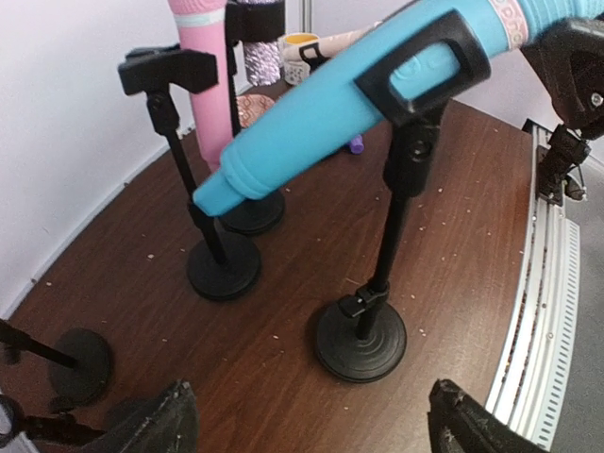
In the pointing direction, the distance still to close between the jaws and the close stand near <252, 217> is 38.5 centimetres.
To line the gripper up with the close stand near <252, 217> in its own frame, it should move 9.4 centimetres to the left and 8.5 centimetres down.
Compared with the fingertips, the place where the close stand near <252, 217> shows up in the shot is higher.
